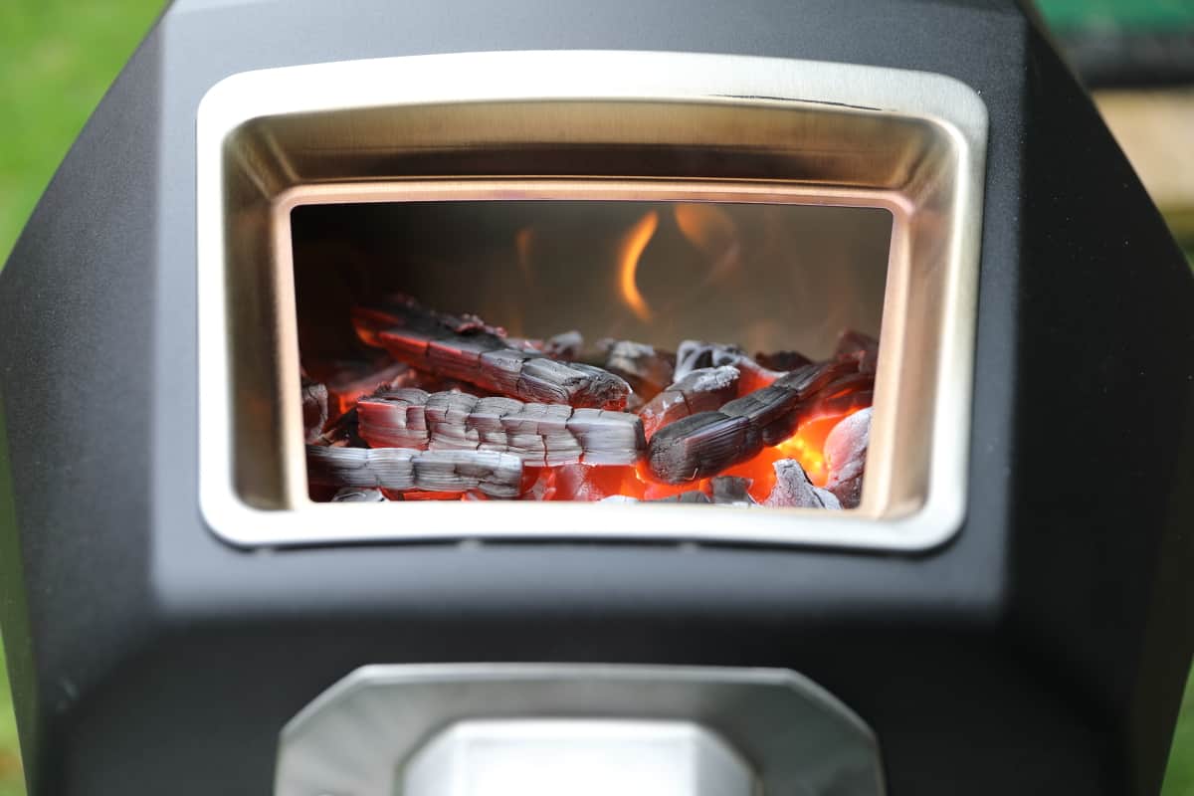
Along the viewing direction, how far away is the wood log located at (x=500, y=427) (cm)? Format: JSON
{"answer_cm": 47.6}
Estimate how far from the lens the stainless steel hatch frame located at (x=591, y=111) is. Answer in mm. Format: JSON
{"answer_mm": 446}
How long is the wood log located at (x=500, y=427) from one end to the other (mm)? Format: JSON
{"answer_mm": 76}
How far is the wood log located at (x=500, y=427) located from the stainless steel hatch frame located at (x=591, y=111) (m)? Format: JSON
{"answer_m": 0.088}
